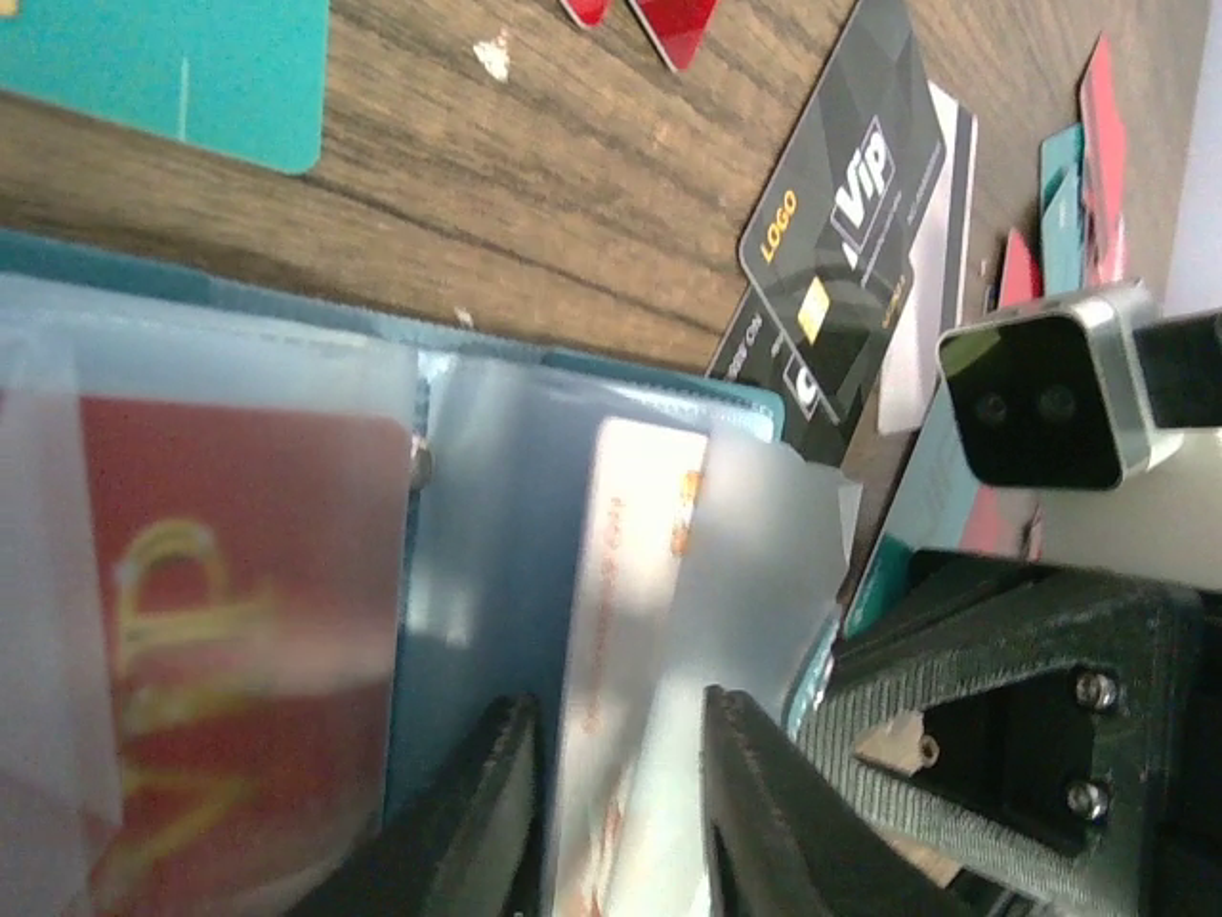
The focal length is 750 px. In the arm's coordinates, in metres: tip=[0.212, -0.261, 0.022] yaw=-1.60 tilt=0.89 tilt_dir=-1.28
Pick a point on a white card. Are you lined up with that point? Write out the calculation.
White card: at (636, 553)
Going straight down, the gripper lands at: (623, 737)
Offset right in the picture: about -0.001 m
Offset up in the picture: about 0.025 m
Picture right, in the arm's axes = (cos(yaw), sin(yaw)) = (cos(-1.60), sin(-1.60)) = (-0.029, -1.000)
Picture up, in the arm's axes = (-sin(yaw), cos(yaw)) = (1.000, -0.029)
Move = offset right * picture right + offset up * picture up = -0.001 * (-0.029, -1.000) + 0.025 * (1.000, -0.029) = (0.025, 0.000) m
Target = tip + move = (0.212, -0.261) + (0.025, 0.000) = (0.237, -0.261) m
Length of the move = sqrt(0.025^2 + 0.000^2) = 0.025 m
Lined up (within 0.02 m)? 0.025 >= 0.02, so no
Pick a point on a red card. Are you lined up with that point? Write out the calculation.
Red card: at (209, 610)
Going straight down, the gripper lands at: (623, 737)
Offset right in the picture: about -0.044 m
Offset up in the picture: about 0.028 m
Picture right, in the arm's axes = (cos(yaw), sin(yaw)) = (cos(-1.60), sin(-1.60)) = (-0.029, -1.000)
Picture up, in the arm's axes = (-sin(yaw), cos(yaw)) = (1.000, -0.029)
Move = offset right * picture right + offset up * picture up = -0.044 * (-0.029, -1.000) + 0.028 * (1.000, -0.029) = (0.029, 0.043) m
Target = tip + move = (0.212, -0.261) + (0.029, 0.043) = (0.241, -0.218) m
Length of the move = sqrt(0.029^2 + 0.043^2) = 0.052 m
Lined up (within 0.02 m)? 0.052 >= 0.02, so no
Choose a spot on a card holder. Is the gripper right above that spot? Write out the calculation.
Card holder: at (482, 574)
Going straight down, the gripper lands at: (623, 737)
Offset right in the picture: about -0.015 m
Offset up in the picture: about 0.024 m
Picture right, in the arm's axes = (cos(yaw), sin(yaw)) = (cos(-1.60), sin(-1.60)) = (-0.029, -1.000)
Picture up, in the arm's axes = (-sin(yaw), cos(yaw)) = (1.000, -0.029)
Move = offset right * picture right + offset up * picture up = -0.015 * (-0.029, -1.000) + 0.024 * (1.000, -0.029) = (0.024, 0.014) m
Target = tip + move = (0.212, -0.261) + (0.024, 0.014) = (0.236, -0.247) m
Length of the move = sqrt(0.024^2 + 0.014^2) = 0.028 m
Lined up (within 0.02 m)? 0.028 >= 0.02, so no
